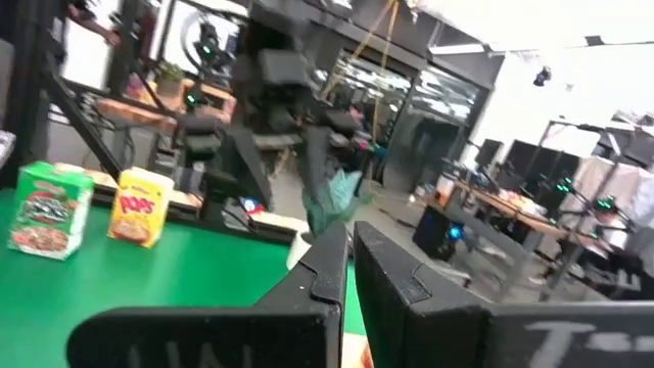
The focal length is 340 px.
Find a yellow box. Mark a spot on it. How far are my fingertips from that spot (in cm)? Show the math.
Where the fingertips would meet: pixel (357, 240), depth ≈ 10.9 cm
Yellow box: pixel (144, 193), depth ≈ 56.5 cm
Forward = object depth - fingertip depth = 56.5 - 10.9 = 45.6 cm
Right of the fingertips ≈ -31.6 cm
Down from the fingertips ≈ -0.1 cm
Distance = sqrt(forward^2 + right^2 + down^2) = sqrt(45.6^2 + (-31.6)^2 + (-0.1)^2) = 55.5 cm
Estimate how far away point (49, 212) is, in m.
0.465
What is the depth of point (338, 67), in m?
4.944
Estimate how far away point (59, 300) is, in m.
0.416
